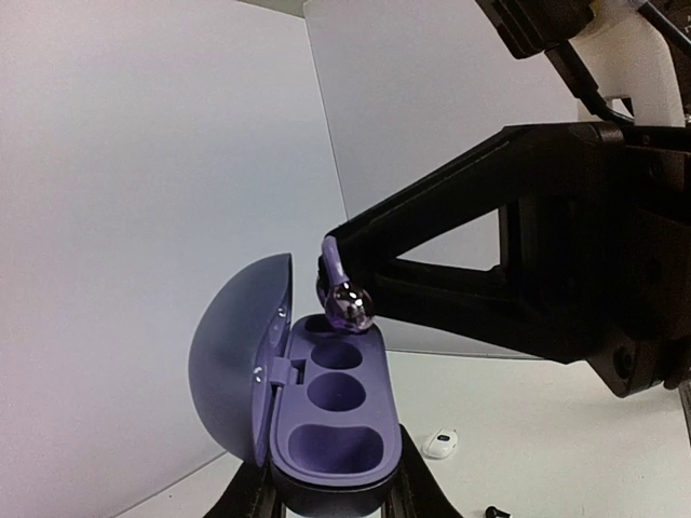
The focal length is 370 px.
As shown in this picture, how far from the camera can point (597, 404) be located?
1.502 feet

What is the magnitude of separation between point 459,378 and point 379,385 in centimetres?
68.9

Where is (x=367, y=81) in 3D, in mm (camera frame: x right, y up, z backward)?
(76, 400, -794)

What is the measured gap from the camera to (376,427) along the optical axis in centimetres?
6.8

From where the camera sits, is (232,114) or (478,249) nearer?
(232,114)

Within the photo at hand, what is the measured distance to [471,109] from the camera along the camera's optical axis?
676 mm

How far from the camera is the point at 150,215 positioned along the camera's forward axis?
536 millimetres

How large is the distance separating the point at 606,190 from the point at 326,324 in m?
0.080

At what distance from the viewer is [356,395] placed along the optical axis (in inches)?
3.14

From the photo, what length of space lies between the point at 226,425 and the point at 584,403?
63.3 centimetres

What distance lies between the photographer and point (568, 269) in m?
0.082

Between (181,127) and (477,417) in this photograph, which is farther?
(181,127)

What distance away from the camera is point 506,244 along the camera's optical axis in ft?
0.358

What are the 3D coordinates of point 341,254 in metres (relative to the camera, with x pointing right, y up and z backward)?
(0.002, 0.000, -0.098)

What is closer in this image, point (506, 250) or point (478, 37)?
point (506, 250)

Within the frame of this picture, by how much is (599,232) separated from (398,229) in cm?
5.2

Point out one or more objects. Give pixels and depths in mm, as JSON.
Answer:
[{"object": "purple earbud", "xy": [349, 305], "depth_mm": 91}, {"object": "purple charging case", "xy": [324, 433], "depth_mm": 68}]

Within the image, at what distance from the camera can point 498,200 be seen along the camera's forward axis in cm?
8.2
